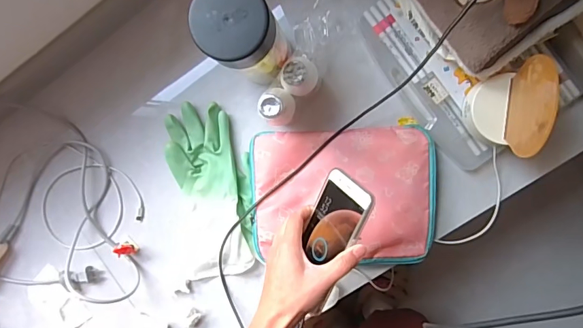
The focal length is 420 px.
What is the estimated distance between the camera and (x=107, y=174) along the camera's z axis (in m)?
0.703

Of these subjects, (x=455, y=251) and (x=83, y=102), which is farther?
(x=455, y=251)

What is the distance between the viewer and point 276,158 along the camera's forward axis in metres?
0.636

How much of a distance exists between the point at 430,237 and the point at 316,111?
0.854ft

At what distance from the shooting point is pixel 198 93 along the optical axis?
65.8 cm

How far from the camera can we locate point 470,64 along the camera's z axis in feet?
1.760

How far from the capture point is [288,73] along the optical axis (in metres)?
0.518

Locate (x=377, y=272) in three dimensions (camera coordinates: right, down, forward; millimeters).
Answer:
(138, 174, 673)

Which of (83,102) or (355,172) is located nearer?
(355,172)

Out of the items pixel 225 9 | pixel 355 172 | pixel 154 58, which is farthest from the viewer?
pixel 154 58

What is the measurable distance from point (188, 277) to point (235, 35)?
0.428 metres

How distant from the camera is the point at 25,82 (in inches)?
26.60

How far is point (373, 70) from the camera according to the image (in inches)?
25.09

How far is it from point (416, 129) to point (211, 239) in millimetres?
365

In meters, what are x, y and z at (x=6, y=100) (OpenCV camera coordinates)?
(-0.463, -0.103, 0.681)

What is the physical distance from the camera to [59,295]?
28.71 inches

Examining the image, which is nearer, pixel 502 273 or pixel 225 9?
pixel 225 9

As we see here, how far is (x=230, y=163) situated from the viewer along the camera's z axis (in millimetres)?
664

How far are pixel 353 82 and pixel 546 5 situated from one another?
10.41 inches

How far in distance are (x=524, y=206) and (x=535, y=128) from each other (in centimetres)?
71.5

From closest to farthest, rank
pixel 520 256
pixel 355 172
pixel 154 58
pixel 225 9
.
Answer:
pixel 225 9
pixel 355 172
pixel 154 58
pixel 520 256

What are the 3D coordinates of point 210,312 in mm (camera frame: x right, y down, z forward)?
(-139, 253, 719)

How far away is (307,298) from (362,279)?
281mm
